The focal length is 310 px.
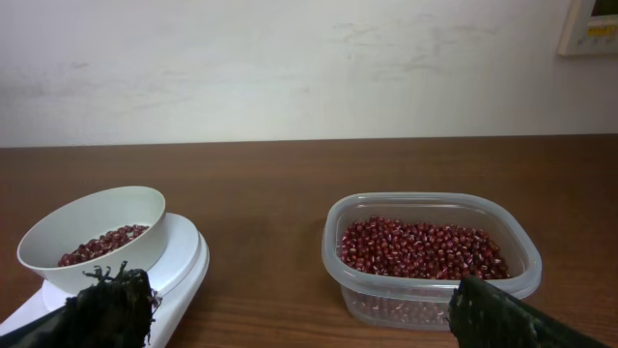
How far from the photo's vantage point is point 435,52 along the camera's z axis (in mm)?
532

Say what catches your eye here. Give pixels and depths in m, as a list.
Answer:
- scuffed white wall (289, 58): 0.566 m
- small control panel (590, 23): 0.468 m

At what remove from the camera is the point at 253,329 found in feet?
0.90

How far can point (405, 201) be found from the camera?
0.30m

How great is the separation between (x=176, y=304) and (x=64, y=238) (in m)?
0.14

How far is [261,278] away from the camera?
32.6 centimetres

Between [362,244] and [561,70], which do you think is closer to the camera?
[362,244]

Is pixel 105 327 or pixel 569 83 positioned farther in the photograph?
pixel 569 83

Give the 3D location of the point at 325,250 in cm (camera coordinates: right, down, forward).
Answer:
(1.6, 6.2, 25.3)

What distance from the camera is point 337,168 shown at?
52.2 centimetres

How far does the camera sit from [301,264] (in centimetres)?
34.0

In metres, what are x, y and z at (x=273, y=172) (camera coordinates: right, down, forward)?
(-0.054, -0.002, 0.524)

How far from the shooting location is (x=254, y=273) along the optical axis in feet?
1.09

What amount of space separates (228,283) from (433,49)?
1.596ft

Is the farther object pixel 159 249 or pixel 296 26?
pixel 296 26

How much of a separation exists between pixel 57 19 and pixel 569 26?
2.880 ft

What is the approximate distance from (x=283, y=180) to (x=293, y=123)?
0.16m

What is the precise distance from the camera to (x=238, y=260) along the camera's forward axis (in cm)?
35.2
